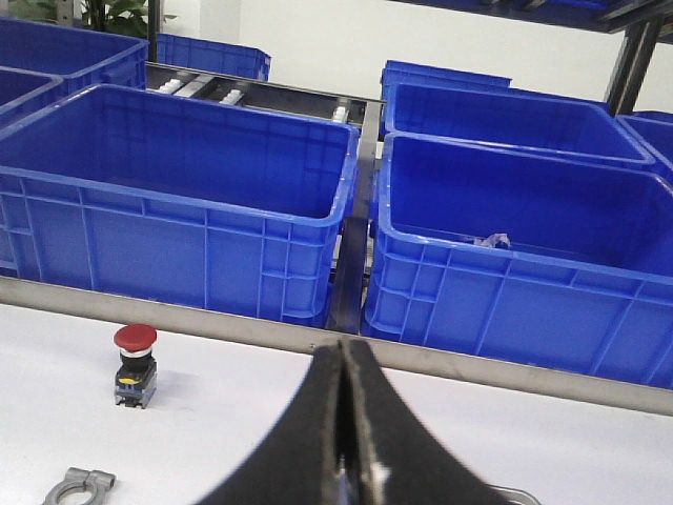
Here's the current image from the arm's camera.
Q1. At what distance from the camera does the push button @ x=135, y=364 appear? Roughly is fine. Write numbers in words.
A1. four hundred ninety-four millimetres

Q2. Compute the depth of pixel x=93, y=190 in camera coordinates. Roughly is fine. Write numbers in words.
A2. five hundred fifty-seven millimetres

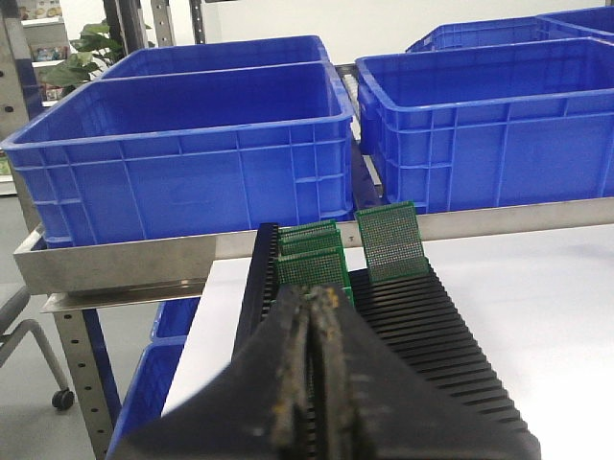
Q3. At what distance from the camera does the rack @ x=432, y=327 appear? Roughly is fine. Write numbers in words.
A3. three hundred ninety-two millimetres

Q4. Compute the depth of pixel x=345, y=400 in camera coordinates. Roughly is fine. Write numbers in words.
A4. seventy-four millimetres

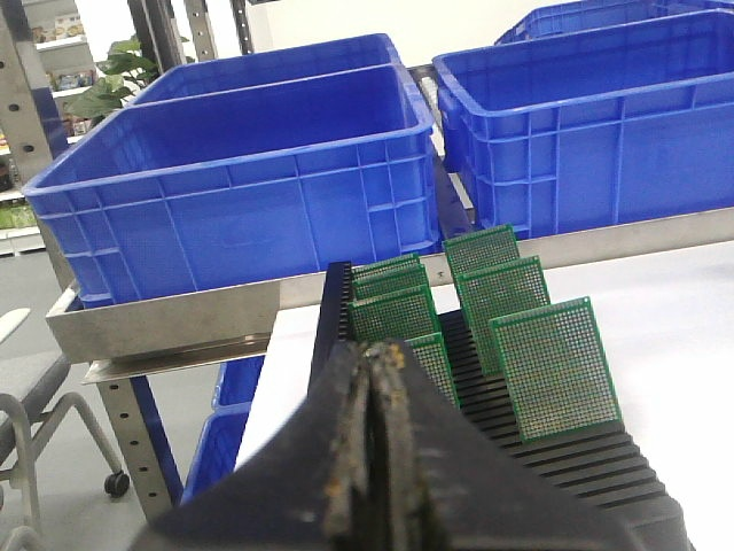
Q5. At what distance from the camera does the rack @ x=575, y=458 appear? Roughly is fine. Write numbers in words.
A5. three hundred fourteen millimetres

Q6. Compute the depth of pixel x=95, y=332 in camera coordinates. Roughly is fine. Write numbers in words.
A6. six hundred thirty-five millimetres

